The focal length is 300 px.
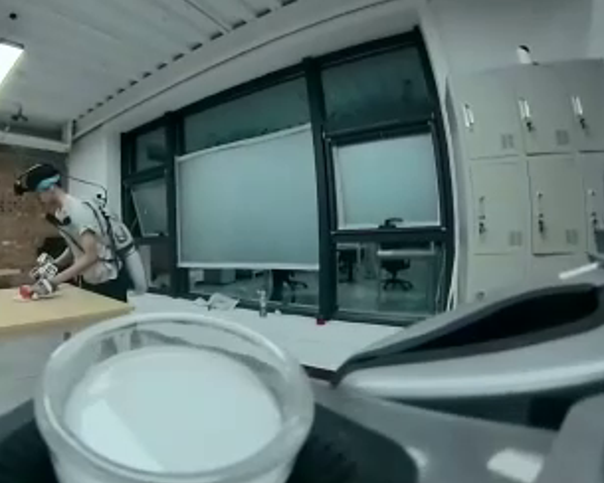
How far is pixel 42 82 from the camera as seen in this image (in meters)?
1.779

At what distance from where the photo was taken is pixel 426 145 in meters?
1.955

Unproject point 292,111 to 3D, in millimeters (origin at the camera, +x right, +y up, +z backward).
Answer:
(-31, 990, -2271)

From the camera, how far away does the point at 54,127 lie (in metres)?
2.657

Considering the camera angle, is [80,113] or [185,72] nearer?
[185,72]

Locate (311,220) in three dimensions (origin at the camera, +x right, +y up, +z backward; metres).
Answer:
(0.073, 0.149, -2.249)

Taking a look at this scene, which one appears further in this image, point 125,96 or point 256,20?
point 125,96

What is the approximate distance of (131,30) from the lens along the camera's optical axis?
63.19 inches

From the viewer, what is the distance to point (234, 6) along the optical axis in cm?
169.0

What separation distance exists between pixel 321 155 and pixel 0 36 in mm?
2444

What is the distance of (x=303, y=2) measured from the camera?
5.739 ft

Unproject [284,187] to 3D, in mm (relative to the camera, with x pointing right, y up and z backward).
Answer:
(-123, 410, -2298)

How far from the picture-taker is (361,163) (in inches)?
82.53

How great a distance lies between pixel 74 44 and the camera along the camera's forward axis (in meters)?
1.509

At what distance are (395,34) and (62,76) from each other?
8.773ft

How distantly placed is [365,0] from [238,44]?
89.5 centimetres

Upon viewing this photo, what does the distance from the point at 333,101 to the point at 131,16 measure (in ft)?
5.013

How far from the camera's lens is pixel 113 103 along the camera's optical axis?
2.411 meters

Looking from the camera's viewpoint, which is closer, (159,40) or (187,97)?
(159,40)

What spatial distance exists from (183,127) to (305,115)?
1222mm

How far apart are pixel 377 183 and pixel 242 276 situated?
4.101 ft
